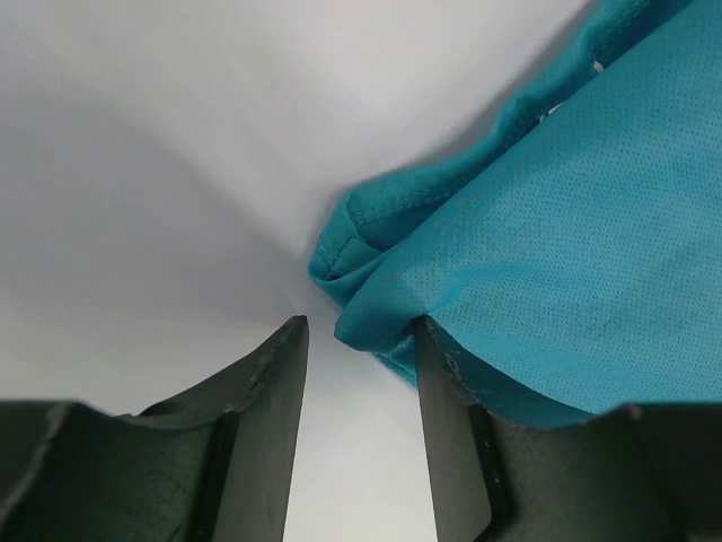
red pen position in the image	No red pen in view
the teal shirt located at (530,261) camera depth	14.0 centimetres
measured distance the spot at (340,413) to the spot at (516,198)	10.4 centimetres
